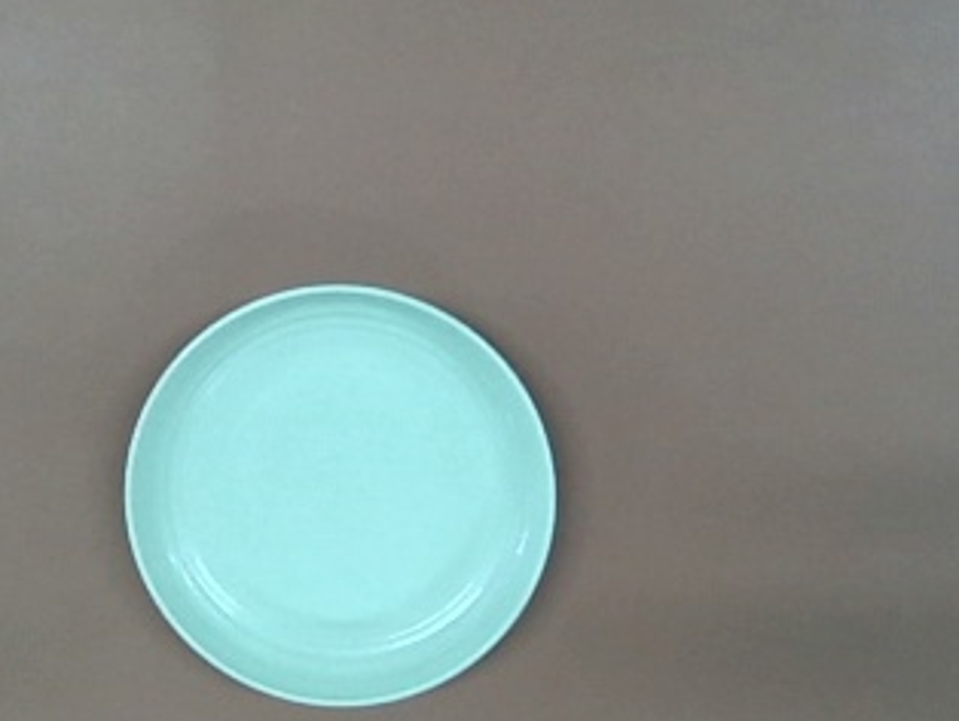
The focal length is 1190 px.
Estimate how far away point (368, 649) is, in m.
0.569
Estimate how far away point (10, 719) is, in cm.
59.1
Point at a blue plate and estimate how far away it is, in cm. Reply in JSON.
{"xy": [340, 465], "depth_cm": 56.1}
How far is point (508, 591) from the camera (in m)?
0.553
